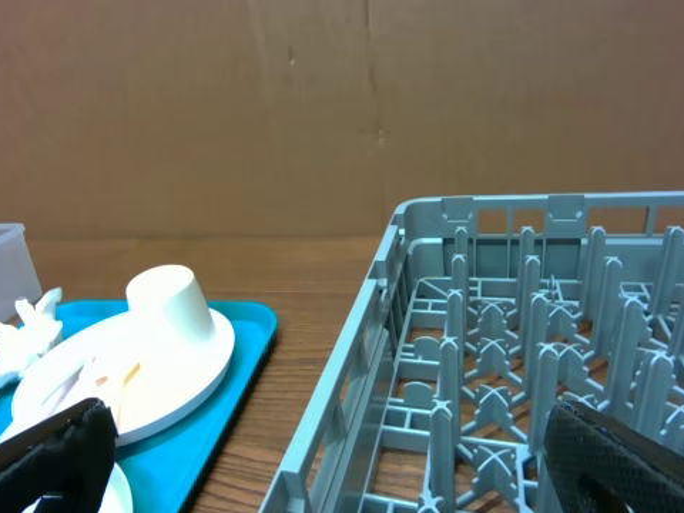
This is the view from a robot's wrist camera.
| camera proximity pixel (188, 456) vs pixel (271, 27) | pixel (188, 456) |
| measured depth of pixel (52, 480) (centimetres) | 7 |
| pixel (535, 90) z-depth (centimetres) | 52 |
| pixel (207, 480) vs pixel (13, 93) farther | pixel (13, 93) |
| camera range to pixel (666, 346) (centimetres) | 37 |
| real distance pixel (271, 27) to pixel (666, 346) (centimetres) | 52 |
